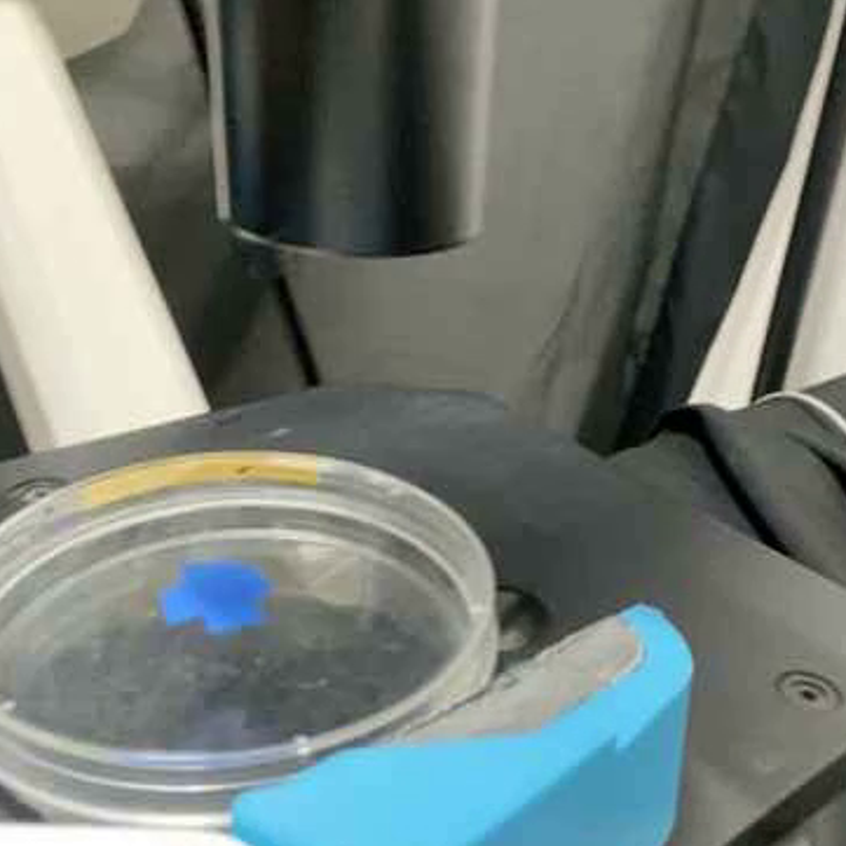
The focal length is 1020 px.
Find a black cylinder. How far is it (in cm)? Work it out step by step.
Position in the image: (350, 45)
Opposite edges: (216, 98), (488, 98)
Apparent span = 488 - 216 = 272 px
Real span ≈ 4.6 cm
Depth = focal length · real span / apparent span = 1020 · 4.6 / 272 = 17.2 cm
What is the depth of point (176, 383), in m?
0.305
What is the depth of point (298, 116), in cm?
16.6
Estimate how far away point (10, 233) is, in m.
0.296
